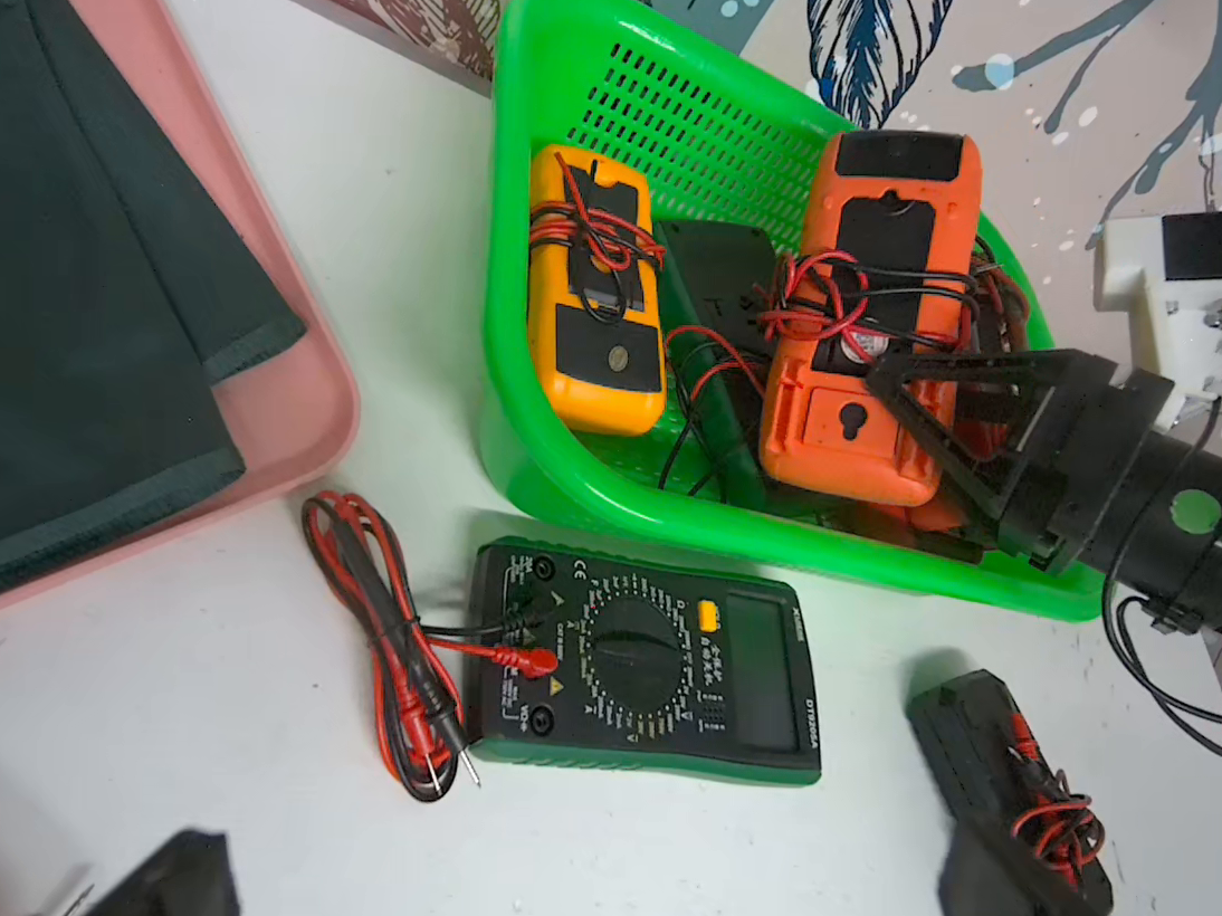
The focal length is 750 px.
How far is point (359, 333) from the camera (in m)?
0.335
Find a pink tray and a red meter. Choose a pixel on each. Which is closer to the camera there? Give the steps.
Pink tray: pixel (287, 401), depth ≈ 30.2 cm
Red meter: pixel (876, 285), depth ≈ 33.5 cm
Compare the depths: 30.2 < 33.5
Closer: pink tray
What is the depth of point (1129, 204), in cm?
61.3
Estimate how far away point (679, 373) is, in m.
0.399
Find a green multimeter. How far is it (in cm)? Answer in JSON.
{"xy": [683, 685], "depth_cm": 31.5}
